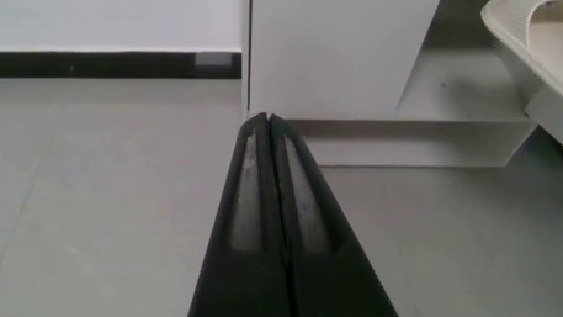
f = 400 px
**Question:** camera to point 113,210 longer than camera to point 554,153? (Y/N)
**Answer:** N.

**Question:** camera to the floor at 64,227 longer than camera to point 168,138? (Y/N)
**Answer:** N.

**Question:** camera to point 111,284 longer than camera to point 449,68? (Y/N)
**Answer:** N.

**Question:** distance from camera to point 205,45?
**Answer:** Around 86.1 cm.

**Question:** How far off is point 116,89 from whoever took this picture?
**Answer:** Around 87.0 cm.

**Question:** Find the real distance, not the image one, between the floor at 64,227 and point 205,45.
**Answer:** Around 47.1 cm.

